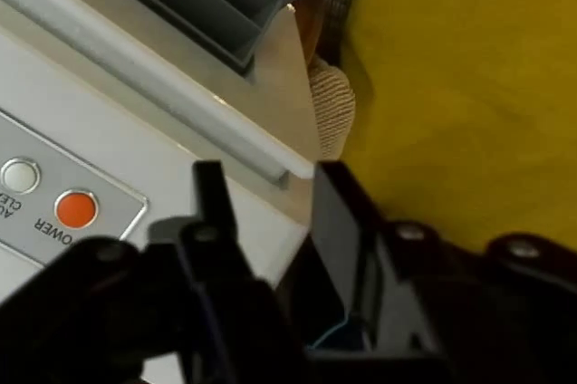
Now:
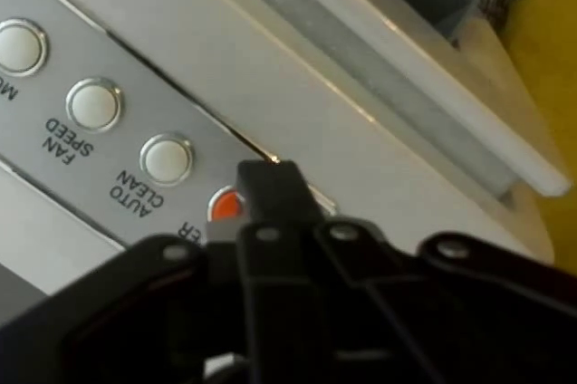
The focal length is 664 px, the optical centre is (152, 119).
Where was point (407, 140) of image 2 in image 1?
[194, 149]
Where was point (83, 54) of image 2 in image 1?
out of view
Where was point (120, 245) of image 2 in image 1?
out of view
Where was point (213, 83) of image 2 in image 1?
[48, 120]
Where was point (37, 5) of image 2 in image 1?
out of view
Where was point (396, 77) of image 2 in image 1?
[185, 104]
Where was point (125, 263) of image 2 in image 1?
on the gripper
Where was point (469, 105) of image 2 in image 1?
[238, 120]
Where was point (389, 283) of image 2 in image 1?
on the gripper
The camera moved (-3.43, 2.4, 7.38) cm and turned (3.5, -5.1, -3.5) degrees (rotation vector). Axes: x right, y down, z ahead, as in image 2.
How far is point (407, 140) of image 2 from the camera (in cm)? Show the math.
Match in image 1: (194, 149)
Lens distortion: small
With the camera's turn undone = (194, 149) rotated by (-3.5, 5.1, 3.5) degrees = (251, 195)
Shift in x = 251 - 407 = -156 px
Pixels from centre = 251 - 152 = 99 px
Depth = (focal length * move right - pixels from centre * move ahead) / shift = (664 * (-3.43) - 99 * 7.38) / (-156) = (-2277.52 - 730.62) / (-156) = -3008.14 / (-156) = 19.3 cm
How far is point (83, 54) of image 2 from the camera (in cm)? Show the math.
Match in image 1: out of view, so can't triangulate
Estimated depth: about 17.7 cm
